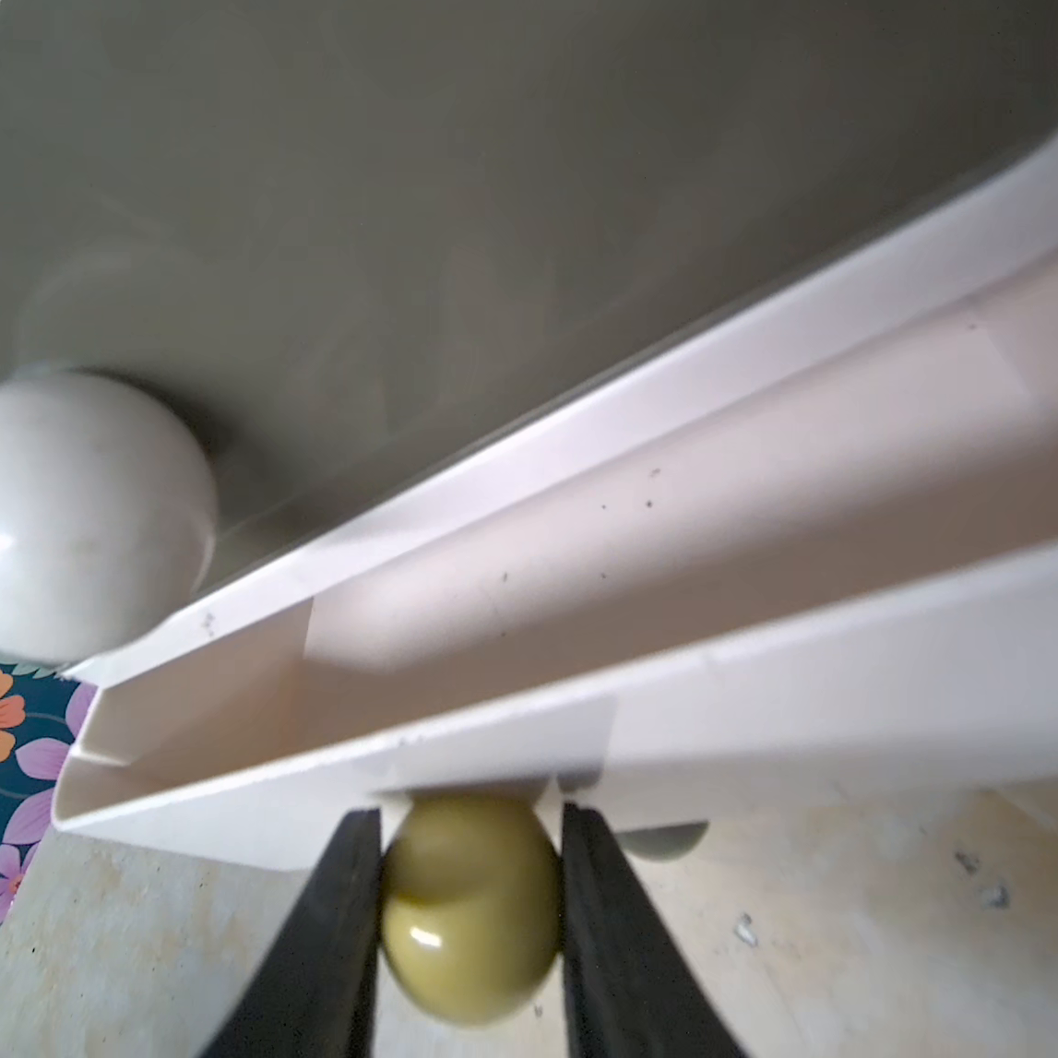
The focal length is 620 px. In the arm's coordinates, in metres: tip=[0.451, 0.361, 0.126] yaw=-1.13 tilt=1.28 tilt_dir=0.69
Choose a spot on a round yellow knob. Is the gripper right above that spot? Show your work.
Round yellow knob: pixel (469, 949)
Going straight down, the gripper lands at: (459, 844)
Gap right in the picture ~ 0.008 m
Gap up in the picture ~ -0.014 m
Picture right, in the arm's axes = (cos(yaw), sin(yaw)) = (cos(-1.13), sin(-1.13)) = (0.427, -0.904)
Picture up, in the arm's axes = (-sin(yaw), cos(yaw)) = (0.904, 0.427)
Move = gap right * picture right + gap up * picture up = 0.008 * (0.427, -0.904) + (-0.014) * (0.904, 0.427) = (-0.009, -0.013) m
Target = tip + move = (0.451, 0.361) + (-0.009, -0.013) = (0.442, 0.348) m
Length of the move = sqrt((-0.009)**2 + (-0.013)**2) = 0.016 m
Lined up (within 0.02 m)? 0.016 < 0.02, so yes
